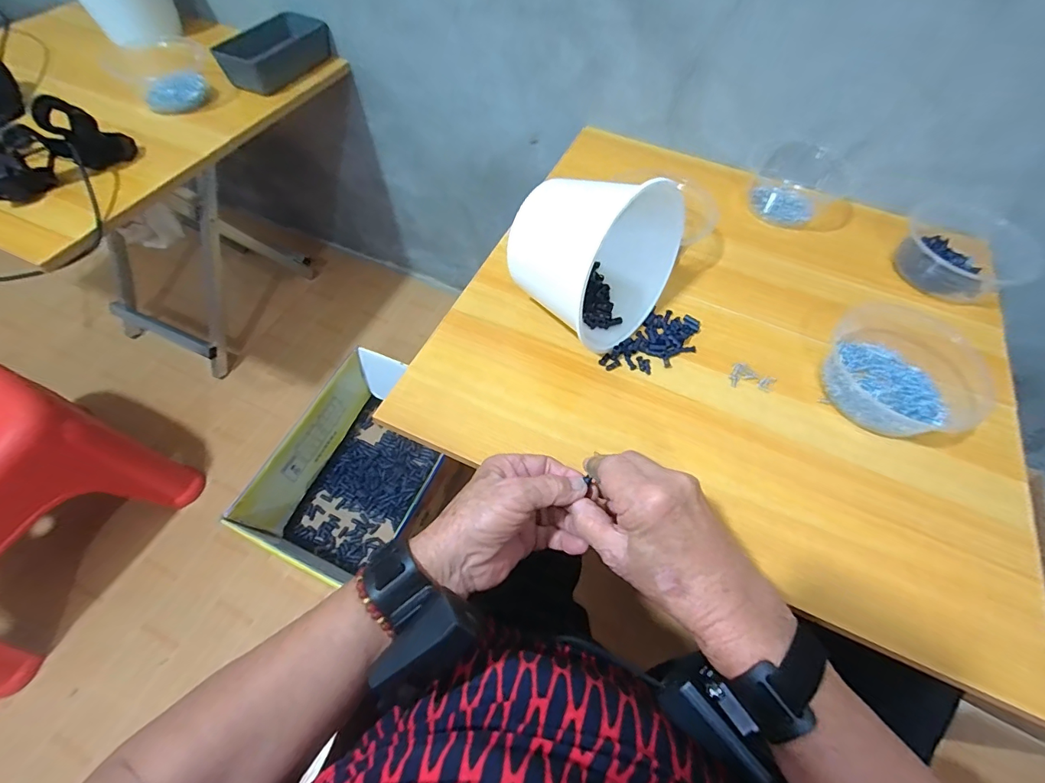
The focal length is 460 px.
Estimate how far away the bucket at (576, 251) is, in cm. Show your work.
Edge pixels: (506, 246), (681, 246)
Physical size ≈ 18.4 cm
Size in pixels = 681 - 506 = 175 px
Depth = focal length × physical size / size in pixels = 460 × 18.4 / 175 = 48.4 cm
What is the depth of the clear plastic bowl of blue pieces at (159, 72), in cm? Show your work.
Edge pixels: (106, 65), (204, 65)
Physical size ≈ 15.1 cm
Size in pixels = 204 - 106 = 98 px
Depth = focal length × physical size / size in pixels = 460 × 15.1 / 98 = 70.9 cm
